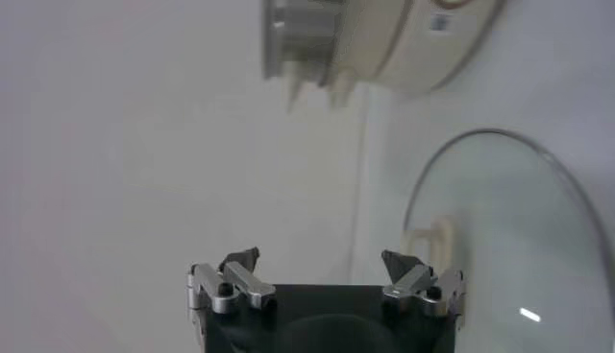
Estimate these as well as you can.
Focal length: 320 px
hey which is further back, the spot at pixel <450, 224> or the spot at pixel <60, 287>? The spot at pixel <60, 287>
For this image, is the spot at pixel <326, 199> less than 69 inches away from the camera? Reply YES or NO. YES
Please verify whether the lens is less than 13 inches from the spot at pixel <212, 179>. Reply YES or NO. NO
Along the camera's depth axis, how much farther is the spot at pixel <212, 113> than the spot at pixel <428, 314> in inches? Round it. 21 inches
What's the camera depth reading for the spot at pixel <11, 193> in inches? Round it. 26 inches
